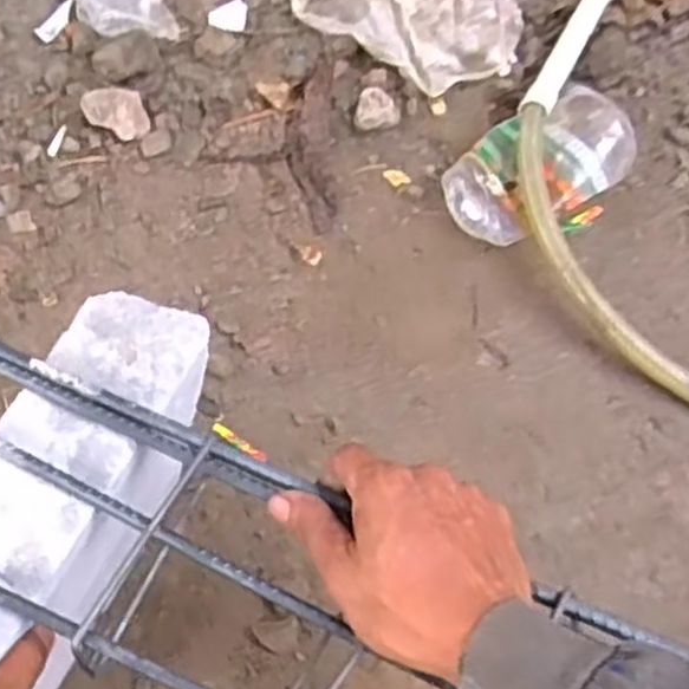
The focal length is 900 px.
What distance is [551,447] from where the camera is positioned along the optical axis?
769 millimetres

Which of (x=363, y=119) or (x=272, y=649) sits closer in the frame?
(x=272, y=649)

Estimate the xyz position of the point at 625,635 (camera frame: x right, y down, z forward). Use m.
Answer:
(0.137, 0.146, 0.463)

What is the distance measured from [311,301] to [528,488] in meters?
0.240

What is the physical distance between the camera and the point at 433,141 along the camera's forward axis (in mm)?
926

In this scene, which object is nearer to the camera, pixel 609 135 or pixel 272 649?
pixel 272 649

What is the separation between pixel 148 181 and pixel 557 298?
14.88 inches

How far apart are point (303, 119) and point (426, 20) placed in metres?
0.166

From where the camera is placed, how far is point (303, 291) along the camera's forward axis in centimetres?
81.5

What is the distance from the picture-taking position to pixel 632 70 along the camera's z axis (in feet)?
3.259

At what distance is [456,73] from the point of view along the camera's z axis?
3.119 feet

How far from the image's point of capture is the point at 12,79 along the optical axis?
0.878 m

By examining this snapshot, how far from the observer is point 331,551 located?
1.426 feet

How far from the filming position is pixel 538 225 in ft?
2.701

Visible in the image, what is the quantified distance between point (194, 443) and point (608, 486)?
0.402 metres

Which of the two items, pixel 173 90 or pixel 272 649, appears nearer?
pixel 272 649

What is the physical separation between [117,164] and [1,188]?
0.109 metres

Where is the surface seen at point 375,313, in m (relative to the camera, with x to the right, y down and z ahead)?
(0.022, -0.023, 0.812)

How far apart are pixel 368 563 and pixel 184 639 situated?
0.284m

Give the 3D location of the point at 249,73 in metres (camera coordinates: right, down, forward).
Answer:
(-0.098, -0.258, 0.927)

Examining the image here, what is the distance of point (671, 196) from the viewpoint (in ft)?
3.046
